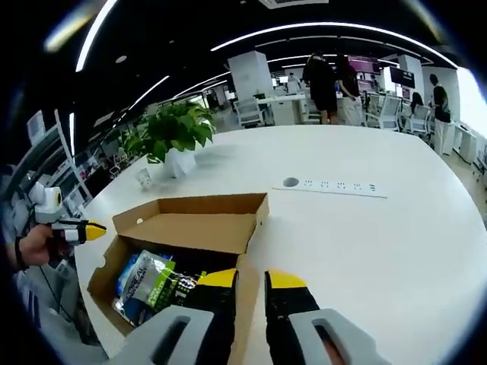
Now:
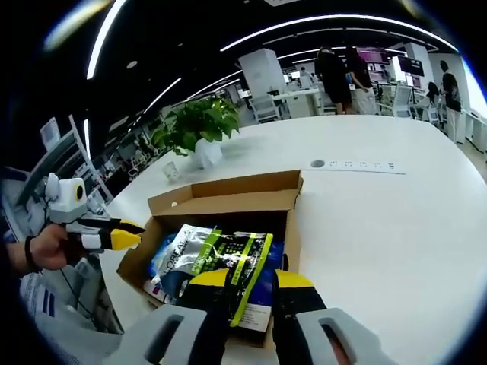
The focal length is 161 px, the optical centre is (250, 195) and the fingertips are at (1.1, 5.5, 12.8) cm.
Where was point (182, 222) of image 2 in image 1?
[142, 246]
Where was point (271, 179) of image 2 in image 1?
[236, 202]
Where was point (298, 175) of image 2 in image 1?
[263, 200]
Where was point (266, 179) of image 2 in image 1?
[232, 201]
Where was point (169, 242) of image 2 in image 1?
[134, 261]
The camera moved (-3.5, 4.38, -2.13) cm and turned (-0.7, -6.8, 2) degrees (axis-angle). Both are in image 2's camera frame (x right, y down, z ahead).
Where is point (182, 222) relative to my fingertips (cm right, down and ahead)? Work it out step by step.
Match in image 1: (142, 246)
Lens distortion: too large to triangulate
Depth ~ 27.8 cm
Right of the camera ~ -12.7 cm
Down from the camera ~ 5.1 cm
Offset = (right, down, depth) - fingertips = (-12.7, 5.1, 27.8) - (1.1, 5.5, 12.8) = (-13.8, -0.4, 15.0) cm
Would closing now pinch that exact spot? no
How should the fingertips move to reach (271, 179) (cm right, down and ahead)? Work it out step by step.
Match in image 1: (236, 202)
Lens distortion: small
With the camera's turn undone = (236, 202) rotated by (0.7, 6.8, -2) degrees = (255, 200)
Parallax in y = 200 - 179 = 21 px
Pixels from centre = 200 - 195 = 5 px
Depth = (focal length * move down - pixels from centre * move ahead) / parallax = (161 * 4.38 - 5 * (-2.13)) / 21 = (705.18 - (-10.65)) / 21 = 715.83 / 21 = 34.1 cm
Right of the camera = (x - centre x) * depth / focal length = (271 - 250) * 34.1 / 161 = 4.4 cm
Down from the camera = (y - centre y) * depth / focal length = (179 - 195) * 34.1 / 161 = -3.4 cm
Offset = (right, down, depth) - fingertips = (4.4, -3.4, 34.1) - (1.1, 5.5, 12.8) = (3.3, -8.9, 21.3) cm
Would closing now pinch that exact spot? no
